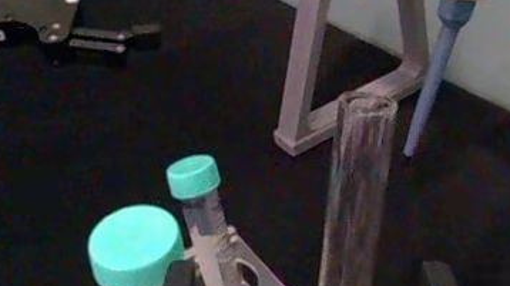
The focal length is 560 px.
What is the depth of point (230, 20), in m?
0.638
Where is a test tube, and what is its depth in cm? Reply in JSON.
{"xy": [351, 216], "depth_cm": 17.6}
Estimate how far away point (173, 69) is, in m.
0.555
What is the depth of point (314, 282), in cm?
33.8
